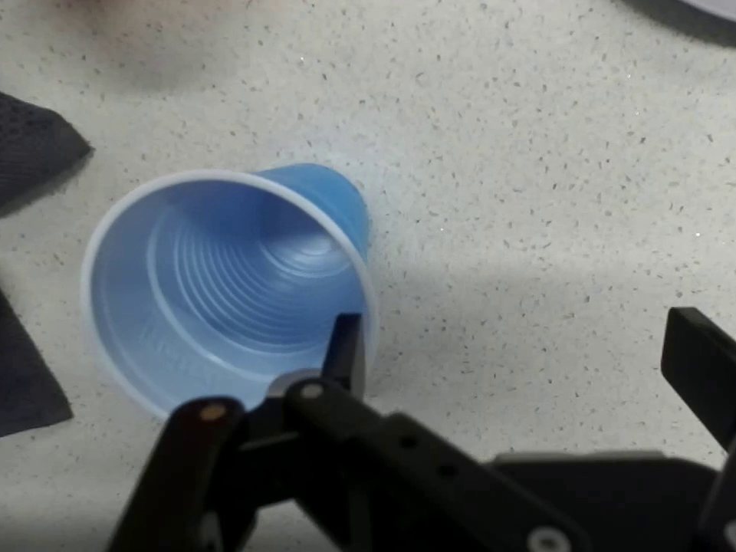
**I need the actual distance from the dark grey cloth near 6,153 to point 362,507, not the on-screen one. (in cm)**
About 26.4 centimeters.

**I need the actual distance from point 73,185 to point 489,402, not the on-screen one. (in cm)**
About 24.6 centimeters.

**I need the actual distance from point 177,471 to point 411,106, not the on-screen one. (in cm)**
About 20.7 centimeters.

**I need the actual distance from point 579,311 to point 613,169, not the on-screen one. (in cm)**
About 7.4 centimeters.

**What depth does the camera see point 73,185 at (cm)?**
About 29.8 centimeters.

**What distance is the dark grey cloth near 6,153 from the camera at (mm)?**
About 275 millimeters.

